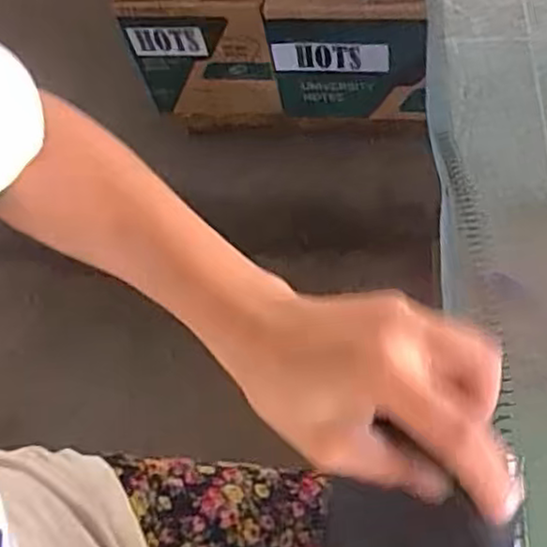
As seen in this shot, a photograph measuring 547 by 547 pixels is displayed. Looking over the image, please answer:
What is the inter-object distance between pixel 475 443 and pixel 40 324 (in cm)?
41.1

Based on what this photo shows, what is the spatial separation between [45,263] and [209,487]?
21.4 centimetres

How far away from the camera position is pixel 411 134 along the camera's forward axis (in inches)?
60.03

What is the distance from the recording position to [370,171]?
1568mm

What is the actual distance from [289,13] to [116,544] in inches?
38.57

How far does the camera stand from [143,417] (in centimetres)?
60.6

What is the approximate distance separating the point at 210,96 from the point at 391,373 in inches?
50.01

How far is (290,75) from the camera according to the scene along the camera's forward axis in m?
1.343

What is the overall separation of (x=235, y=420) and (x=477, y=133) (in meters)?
0.314

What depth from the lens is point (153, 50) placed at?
138.3 centimetres

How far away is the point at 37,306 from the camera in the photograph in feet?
1.901

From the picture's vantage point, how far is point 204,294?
329 millimetres

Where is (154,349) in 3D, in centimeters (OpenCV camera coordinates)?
(-9.4, 6.0, 60.3)

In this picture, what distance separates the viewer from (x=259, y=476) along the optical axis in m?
0.547

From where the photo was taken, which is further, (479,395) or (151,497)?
(151,497)

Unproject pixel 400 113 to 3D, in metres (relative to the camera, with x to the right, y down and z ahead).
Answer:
(0.255, -0.322, 1.357)

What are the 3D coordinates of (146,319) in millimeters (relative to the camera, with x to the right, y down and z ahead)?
(-101, 36, 603)

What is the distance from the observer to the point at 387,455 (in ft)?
0.935
